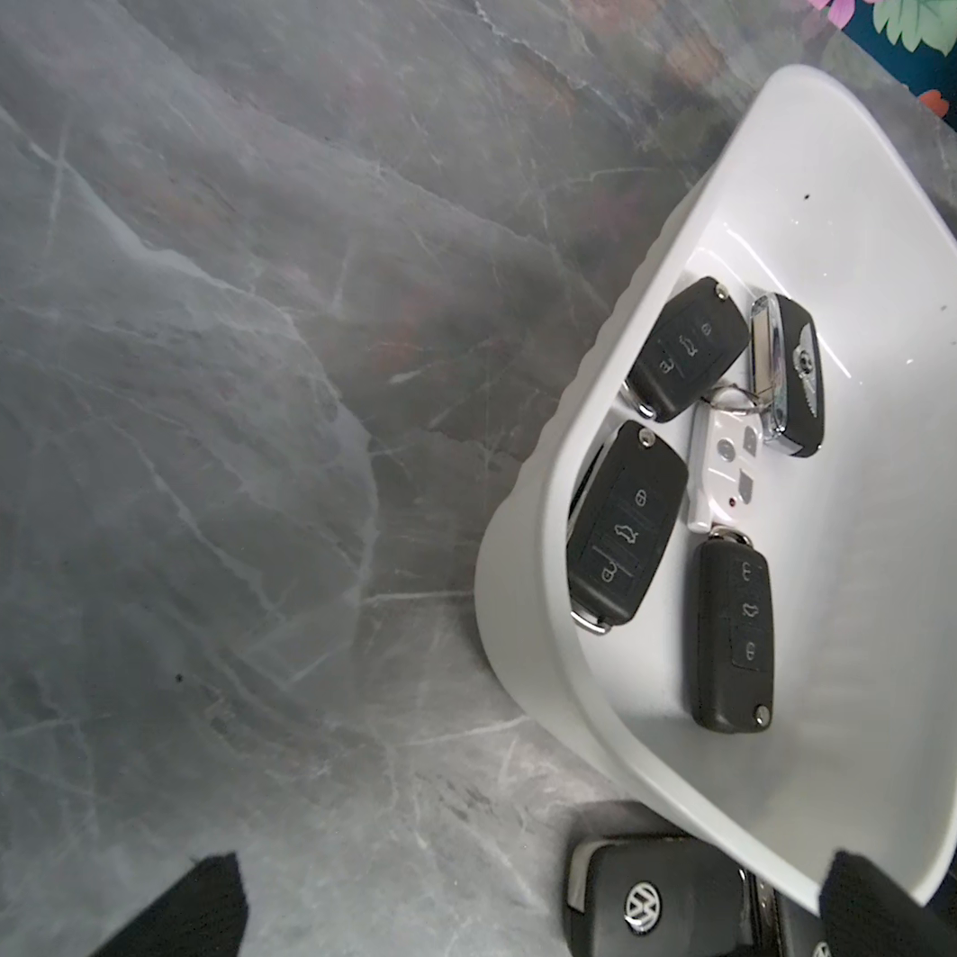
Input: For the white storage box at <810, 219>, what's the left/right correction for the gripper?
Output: Should be 11.2cm to the right.
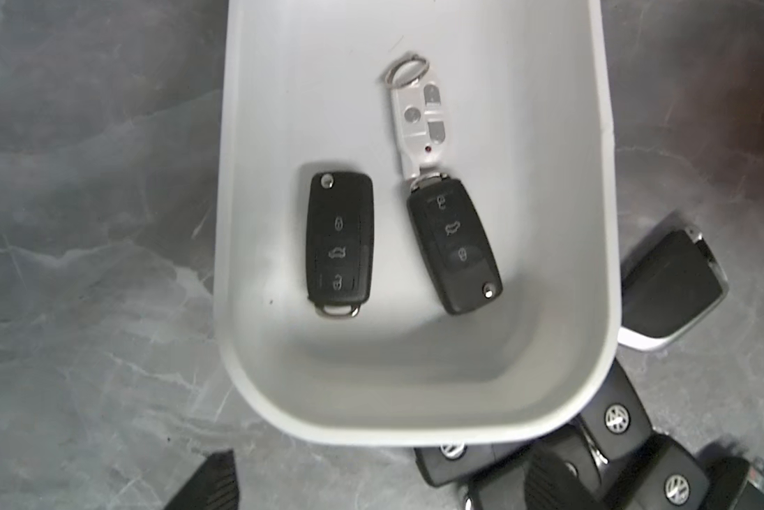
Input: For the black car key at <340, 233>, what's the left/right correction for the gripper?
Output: Should be 2.5cm to the left.
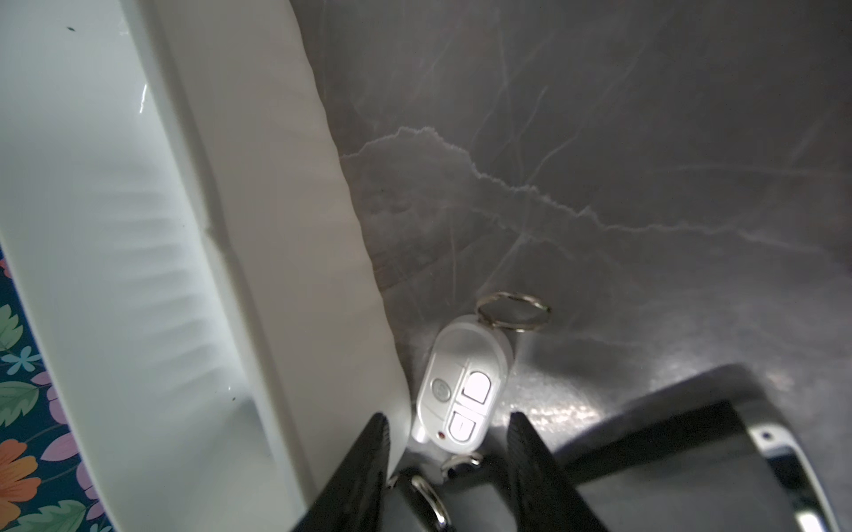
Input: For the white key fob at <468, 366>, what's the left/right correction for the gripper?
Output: Should be 1.1cm to the right.
